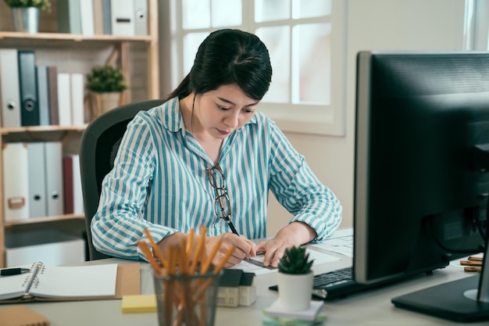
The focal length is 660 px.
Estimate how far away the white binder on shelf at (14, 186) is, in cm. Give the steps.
Edges: (14, 143), (17, 220)
Actual size ~ 37.5 cm
Size in the image = sqrt((17 - 14)**2 + (220 - 143)**2) = 77 px
Distance from the camera = focal length * actual size / size in the image = 660 * 37.5 / 77 = 321.4 cm
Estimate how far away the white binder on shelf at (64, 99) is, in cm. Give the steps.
Edges: (63, 72), (65, 125)
Actual size ~ 26.6 cm
Size in the image = sqrt((65 - 63)**2 + (125 - 72)**2) = 53 px
Distance from the camera = focal length * actual size / size in the image = 660 * 26.6 / 53 = 331.2 cm
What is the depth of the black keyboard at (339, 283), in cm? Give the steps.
Edges: (316, 298), (371, 284)
Actual size ~ 10.0 cm
Size in the image = sqrt((371 - 316)**2 + (298 - 284)**2) = 57 px
Distance from the camera = focal length * actual size / size in the image = 660 * 10.0 / 57 = 115.8 cm
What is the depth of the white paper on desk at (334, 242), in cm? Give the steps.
Edges: (308, 245), (352, 255)
Actual size ~ 11.0 cm
Size in the image = sqrt((352 - 308)**2 + (255 - 245)**2) = 45 px
Distance from the camera = focal length * actual size / size in the image = 660 * 11.0 / 45 = 161.3 cm
